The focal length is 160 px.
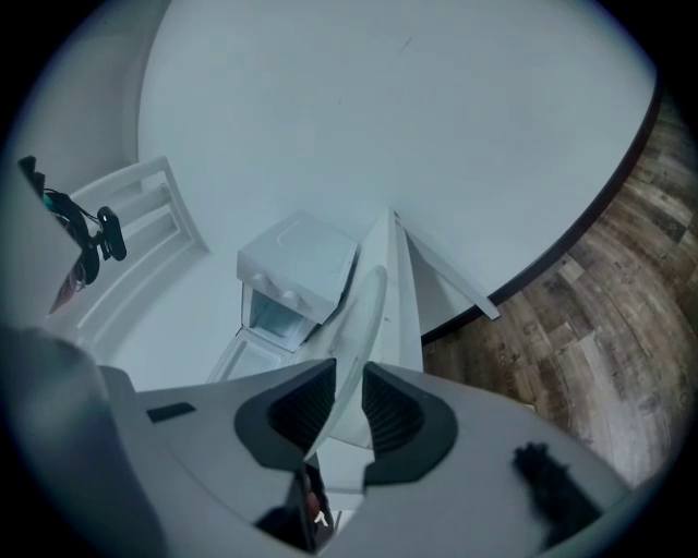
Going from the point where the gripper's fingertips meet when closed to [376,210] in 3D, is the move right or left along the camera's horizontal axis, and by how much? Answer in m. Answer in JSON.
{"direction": "right", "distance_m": 0.094}

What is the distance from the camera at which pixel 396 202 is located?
51.9cm

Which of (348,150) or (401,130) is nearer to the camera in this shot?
(401,130)

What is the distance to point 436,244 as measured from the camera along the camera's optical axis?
0.578 m

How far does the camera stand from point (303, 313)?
0.377 m

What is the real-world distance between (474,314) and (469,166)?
702 millimetres

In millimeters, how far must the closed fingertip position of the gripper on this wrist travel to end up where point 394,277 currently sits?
160

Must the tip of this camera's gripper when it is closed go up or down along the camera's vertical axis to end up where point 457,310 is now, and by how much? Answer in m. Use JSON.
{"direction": "down", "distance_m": 0.103}

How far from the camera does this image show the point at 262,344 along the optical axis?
56.5 cm

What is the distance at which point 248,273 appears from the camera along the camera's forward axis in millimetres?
321

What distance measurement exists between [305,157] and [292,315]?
0.642m

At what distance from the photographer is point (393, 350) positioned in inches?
6.21

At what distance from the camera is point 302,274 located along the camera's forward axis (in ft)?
1.115

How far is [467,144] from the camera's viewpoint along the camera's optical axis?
358mm

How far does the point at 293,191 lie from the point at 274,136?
8.41 inches

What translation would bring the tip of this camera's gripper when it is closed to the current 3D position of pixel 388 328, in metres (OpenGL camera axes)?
(0.048, -0.001, -0.069)

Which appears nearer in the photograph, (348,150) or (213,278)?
(348,150)

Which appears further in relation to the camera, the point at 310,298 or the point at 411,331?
the point at 310,298

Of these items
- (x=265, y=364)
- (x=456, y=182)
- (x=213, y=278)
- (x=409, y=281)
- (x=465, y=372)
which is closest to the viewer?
(x=409, y=281)

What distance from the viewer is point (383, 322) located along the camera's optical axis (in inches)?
7.12

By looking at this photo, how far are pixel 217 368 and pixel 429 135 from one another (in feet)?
3.286

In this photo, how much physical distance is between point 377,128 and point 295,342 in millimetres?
766

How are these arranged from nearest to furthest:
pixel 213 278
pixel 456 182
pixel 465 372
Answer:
pixel 456 182 → pixel 465 372 → pixel 213 278

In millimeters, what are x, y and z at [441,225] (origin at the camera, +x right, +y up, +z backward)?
(319, 197, -532)

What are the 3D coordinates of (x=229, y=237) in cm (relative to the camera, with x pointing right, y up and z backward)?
(-66.9, 23.5, -76.5)

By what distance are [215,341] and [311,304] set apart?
2.300 ft

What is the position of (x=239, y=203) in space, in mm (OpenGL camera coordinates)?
(-515, 351, -628)
